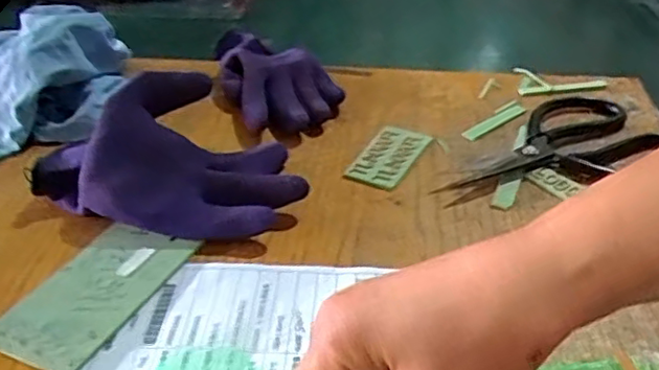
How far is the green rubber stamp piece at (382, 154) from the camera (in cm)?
51.0
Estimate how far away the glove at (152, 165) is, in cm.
45.4
